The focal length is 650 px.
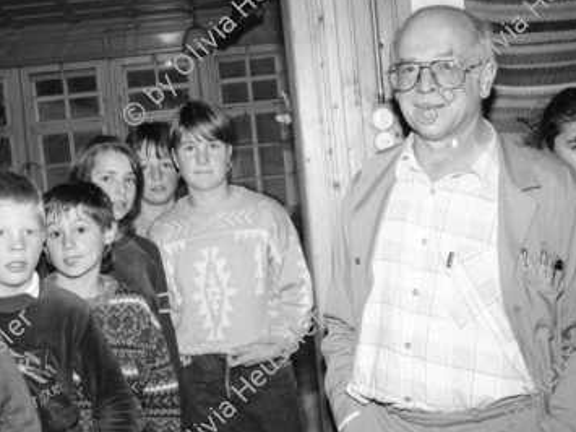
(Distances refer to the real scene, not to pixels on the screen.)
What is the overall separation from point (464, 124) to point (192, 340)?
4.44 ft

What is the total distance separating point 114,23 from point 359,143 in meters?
7.77

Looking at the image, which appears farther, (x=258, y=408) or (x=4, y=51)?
(x=4, y=51)

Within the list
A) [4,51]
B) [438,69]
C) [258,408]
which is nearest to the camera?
[438,69]

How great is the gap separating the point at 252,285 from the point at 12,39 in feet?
27.0

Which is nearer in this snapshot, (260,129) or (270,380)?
(270,380)

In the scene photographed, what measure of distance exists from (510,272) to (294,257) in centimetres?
103

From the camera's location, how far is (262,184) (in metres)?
10.1

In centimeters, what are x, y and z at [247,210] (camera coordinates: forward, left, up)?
(273, 17, 2)

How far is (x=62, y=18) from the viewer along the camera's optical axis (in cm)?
895

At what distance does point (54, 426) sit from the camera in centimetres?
183

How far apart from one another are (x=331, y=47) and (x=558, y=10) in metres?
0.92

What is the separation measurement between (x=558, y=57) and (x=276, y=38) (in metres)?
7.44

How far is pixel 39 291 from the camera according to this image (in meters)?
1.94

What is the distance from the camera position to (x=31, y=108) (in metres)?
9.55

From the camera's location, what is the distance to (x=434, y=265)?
1874mm

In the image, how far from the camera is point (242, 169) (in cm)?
1008

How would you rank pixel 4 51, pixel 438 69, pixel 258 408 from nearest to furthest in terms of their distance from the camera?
pixel 438 69
pixel 258 408
pixel 4 51

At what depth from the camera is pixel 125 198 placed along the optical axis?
2691 mm

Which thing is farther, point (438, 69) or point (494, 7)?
point (494, 7)

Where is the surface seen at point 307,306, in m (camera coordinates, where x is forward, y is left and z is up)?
(2.62, -0.07, -0.36)

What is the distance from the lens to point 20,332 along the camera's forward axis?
6.08ft

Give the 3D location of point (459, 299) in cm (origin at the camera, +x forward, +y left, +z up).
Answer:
(183, -47, -23)
